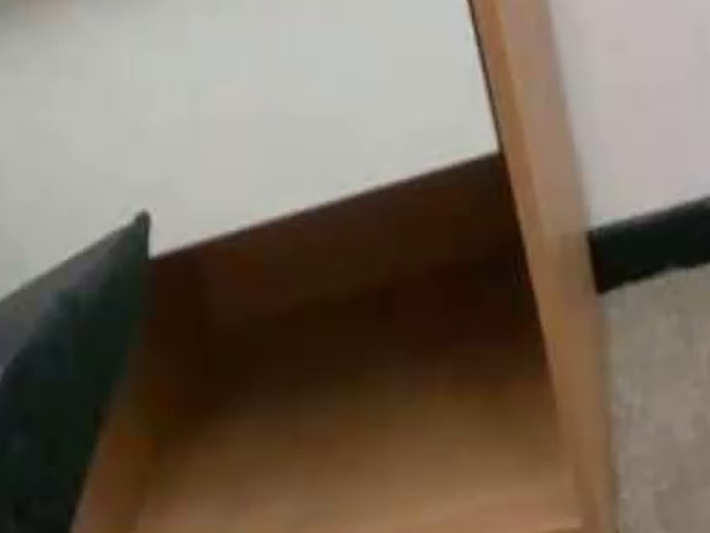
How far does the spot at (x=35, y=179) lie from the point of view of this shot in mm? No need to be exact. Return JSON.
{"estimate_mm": 551}
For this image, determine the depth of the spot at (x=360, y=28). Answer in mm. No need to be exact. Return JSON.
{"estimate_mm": 480}
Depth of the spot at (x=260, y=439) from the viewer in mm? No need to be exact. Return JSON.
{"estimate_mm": 788}
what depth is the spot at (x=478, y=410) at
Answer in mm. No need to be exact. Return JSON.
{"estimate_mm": 707}
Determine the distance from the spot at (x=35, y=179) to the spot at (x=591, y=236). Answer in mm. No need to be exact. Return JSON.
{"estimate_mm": 526}
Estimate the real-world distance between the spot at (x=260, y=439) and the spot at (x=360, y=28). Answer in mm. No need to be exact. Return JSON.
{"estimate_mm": 381}
